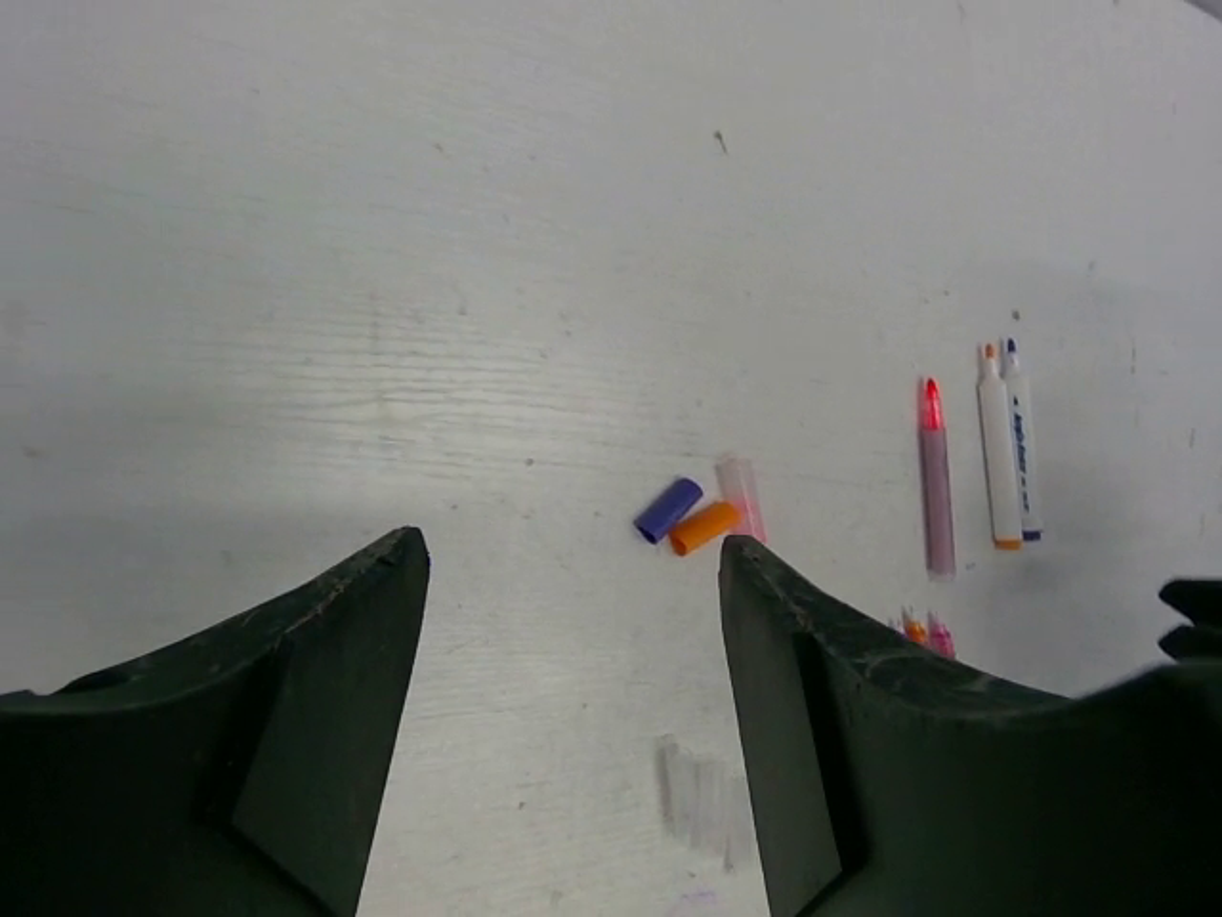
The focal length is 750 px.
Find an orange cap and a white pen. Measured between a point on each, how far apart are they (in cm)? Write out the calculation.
Orange cap: at (697, 530), depth: about 32.1 cm
White pen: at (995, 405), depth: about 39.9 cm
Offset in the image plane: about 18.1 cm
Depth offset = 39.9 - 32.1 = 7.8 cm
Straight-line distance = sqrt(offset in the image plane^2 + depth offset^2) = sqrt(18.1^2 + 7.8^2) = 19.7 cm
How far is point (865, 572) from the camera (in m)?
0.373
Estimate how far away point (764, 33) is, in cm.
33.2
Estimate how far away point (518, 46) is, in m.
0.285
